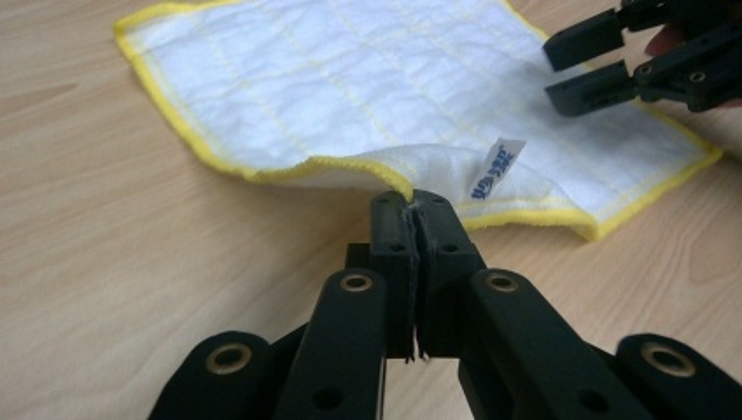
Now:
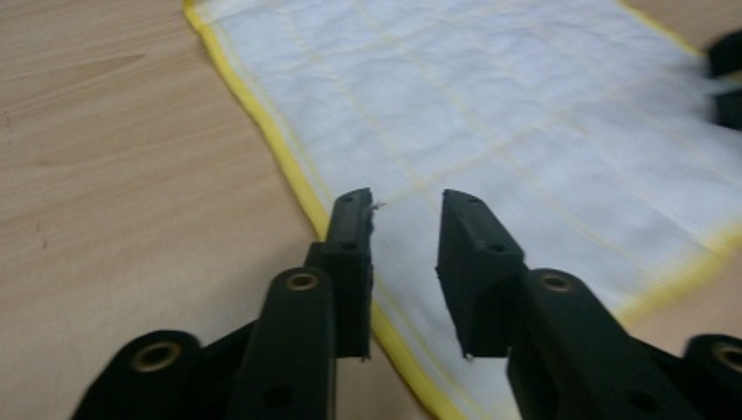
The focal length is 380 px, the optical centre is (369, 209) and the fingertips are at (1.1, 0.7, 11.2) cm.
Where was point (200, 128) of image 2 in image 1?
[134, 154]
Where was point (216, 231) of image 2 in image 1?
[151, 252]
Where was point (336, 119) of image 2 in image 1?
[263, 141]
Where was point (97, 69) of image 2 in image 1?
[28, 99]
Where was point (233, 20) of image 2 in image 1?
[164, 49]
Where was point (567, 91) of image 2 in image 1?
[475, 106]
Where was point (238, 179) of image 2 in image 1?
[172, 201]
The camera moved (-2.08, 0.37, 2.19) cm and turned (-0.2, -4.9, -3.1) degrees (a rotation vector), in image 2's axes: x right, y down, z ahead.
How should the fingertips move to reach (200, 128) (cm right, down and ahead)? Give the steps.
Same point in image 1: (134, 154)
Lens distortion: small, but the shift is too small to rely on once the turn is undone
Estimated depth: about 17.1 cm
Right of the camera = (x - centre x) * depth / focal length = (200 - 369) * 17.1 / 380 = -7.6 cm
Down from the camera = (y - centre y) * depth / focal length = (128 - 209) * 17.1 / 380 = -3.6 cm
From the fingertips = (right, down, depth) - fingertips = (-7.6, -3.6, 17.1) - (1.1, 0.7, 11.2) = (-8.7, -4.3, 5.9) cm
Is that point where the fingertips would close? no
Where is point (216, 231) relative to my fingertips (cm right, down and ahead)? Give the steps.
Same point in image 1: (151, 252)
Lens distortion: small
With the camera's turn undone = (151, 252) rotated by (0.2, 4.9, 3.1) degrees = (190, 238)
Parallax in x = 190 - 216 = -26 px
Pixels from centre = 190 - 369 = -179 px
Depth = (focal length * move right - pixels from centre * move ahead) / parallax = (380 * (-2.08) - (-179) * 2.19) / (-26) = (-790.4 - (-392.01)) / (-26) = -398.39 / (-26) = 15.3 cm
Right of the camera = (x - centre x) * depth / focal length = (216 - 369) * 15.3 / 380 = -6.2 cm
Down from the camera = (y - centre y) * depth / focal length = (231 - 209) * 15.3 / 380 = 0.9 cm
From the fingertips = (right, down, depth) - fingertips = (-6.2, 0.9, 15.3) - (1.1, 0.7, 11.2) = (-7.3, 0.2, 4.1) cm
Is that point where the fingertips would close? no
